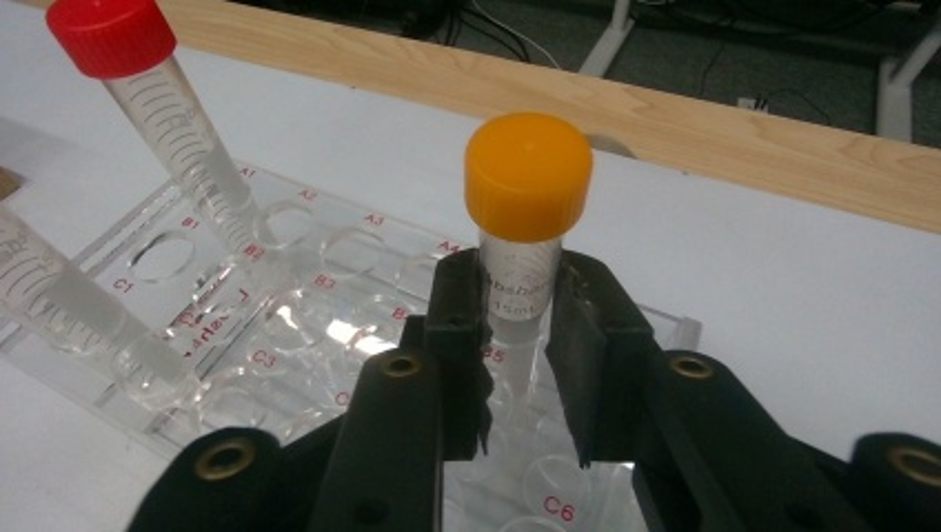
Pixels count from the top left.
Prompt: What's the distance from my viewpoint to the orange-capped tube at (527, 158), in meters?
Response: 0.065 metres

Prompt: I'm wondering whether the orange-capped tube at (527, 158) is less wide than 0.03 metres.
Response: yes

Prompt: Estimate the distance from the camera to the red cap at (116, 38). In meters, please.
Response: 0.098 metres

